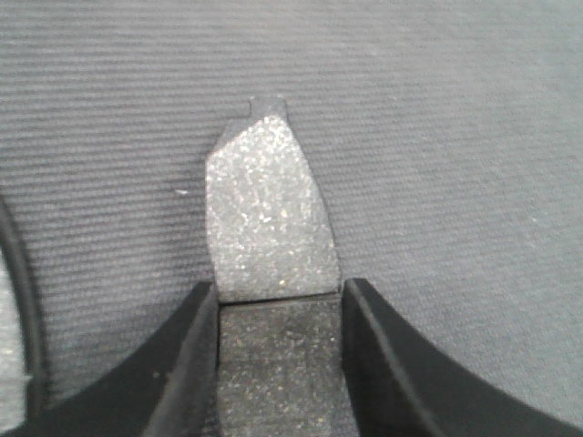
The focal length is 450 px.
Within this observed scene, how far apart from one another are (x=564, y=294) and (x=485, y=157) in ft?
0.199

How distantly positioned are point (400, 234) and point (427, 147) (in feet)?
0.106

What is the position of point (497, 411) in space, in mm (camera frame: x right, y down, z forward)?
(30, 30, 63)

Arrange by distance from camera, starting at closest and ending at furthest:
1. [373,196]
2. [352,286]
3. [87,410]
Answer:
[87,410] < [352,286] < [373,196]

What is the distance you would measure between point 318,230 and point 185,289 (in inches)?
1.83

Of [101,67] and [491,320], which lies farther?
[491,320]

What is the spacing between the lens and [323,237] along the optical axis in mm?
118

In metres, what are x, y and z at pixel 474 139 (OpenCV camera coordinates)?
(0.070, -0.021, 0.164)

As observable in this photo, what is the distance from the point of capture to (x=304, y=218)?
118 mm

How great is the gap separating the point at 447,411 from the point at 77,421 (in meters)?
0.050

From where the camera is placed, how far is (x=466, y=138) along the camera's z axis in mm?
163

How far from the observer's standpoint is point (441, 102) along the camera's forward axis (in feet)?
0.530

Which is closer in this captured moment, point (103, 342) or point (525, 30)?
point (103, 342)

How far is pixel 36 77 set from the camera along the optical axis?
12.8cm

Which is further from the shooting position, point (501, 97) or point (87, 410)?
point (501, 97)

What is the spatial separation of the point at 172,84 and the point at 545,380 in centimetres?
16.8

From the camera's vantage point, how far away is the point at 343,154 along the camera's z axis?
0.495 ft

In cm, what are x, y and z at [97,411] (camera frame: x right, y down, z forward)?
(-2.6, 3.0, 6.4)

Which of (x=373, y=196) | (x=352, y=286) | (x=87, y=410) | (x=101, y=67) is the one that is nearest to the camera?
(x=87, y=410)

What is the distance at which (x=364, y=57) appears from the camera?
6.10 inches

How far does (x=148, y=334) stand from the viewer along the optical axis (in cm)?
13.2

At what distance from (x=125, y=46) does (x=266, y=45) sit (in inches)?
1.71

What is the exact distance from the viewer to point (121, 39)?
13.5 cm
